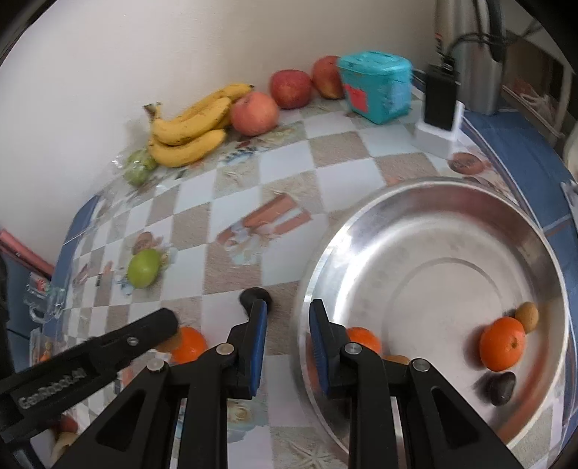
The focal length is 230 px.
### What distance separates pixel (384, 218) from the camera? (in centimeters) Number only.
17.1

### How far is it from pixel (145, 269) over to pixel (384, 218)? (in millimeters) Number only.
254

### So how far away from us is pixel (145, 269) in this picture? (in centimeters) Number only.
22.4

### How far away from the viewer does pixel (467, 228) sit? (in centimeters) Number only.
15.5

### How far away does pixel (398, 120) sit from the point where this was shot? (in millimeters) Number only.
256

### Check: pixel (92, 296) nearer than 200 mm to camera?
No

